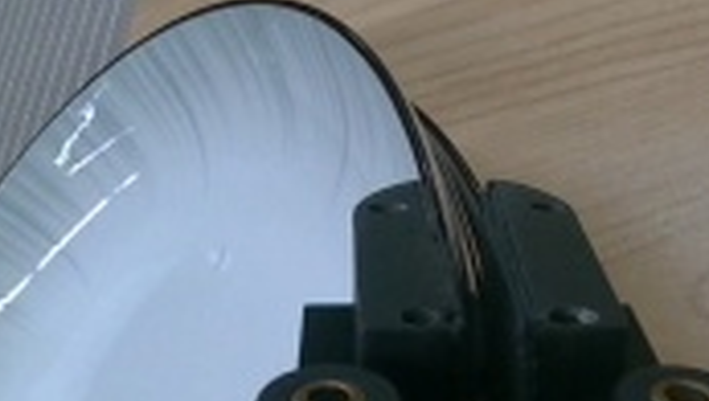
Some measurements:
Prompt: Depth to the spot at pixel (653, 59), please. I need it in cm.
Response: 16

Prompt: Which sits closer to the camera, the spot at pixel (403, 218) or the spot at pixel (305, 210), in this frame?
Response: spot at pixel (403, 218)

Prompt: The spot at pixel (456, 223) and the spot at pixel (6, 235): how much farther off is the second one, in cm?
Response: 11

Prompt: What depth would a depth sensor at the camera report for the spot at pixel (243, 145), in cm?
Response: 18

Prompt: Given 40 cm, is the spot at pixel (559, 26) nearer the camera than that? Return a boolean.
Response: True

